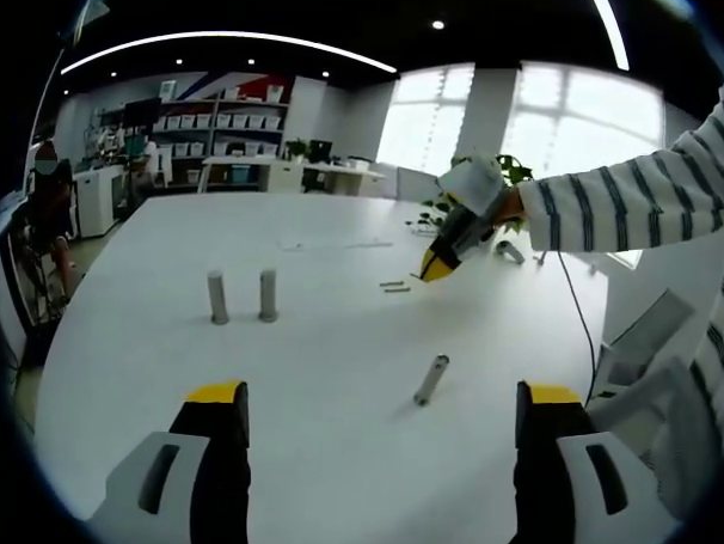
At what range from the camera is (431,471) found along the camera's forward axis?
162 millimetres

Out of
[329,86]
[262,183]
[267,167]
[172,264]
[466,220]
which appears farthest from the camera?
[329,86]

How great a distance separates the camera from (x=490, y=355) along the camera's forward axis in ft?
1.04

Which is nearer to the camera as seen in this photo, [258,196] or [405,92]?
[258,196]

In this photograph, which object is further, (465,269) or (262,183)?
(262,183)

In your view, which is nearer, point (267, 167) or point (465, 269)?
point (465, 269)

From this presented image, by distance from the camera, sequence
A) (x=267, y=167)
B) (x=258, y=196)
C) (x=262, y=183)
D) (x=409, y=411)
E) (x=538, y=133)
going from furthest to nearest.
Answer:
1. (x=262, y=183)
2. (x=267, y=167)
3. (x=538, y=133)
4. (x=258, y=196)
5. (x=409, y=411)

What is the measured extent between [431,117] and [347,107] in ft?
8.93

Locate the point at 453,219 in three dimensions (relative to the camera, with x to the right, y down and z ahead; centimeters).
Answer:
(13.3, -7.7, 34.7)

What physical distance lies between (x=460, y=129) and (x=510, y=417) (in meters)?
3.25

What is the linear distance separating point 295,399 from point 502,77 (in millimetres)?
3384

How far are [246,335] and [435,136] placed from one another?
362.8 cm

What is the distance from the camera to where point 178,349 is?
0.725ft

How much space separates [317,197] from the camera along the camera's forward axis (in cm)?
104.9

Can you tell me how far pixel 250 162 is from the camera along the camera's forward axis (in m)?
2.65

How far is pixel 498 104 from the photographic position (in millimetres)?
2088

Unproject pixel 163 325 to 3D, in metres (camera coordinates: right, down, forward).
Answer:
(-0.253, 0.066, 0.242)

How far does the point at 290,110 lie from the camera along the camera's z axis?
4289 millimetres

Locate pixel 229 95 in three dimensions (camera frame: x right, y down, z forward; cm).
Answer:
(-255.2, -331.1, 342.3)

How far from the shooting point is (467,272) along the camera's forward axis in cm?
59.9

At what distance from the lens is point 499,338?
0.36m

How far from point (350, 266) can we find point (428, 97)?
3841 millimetres
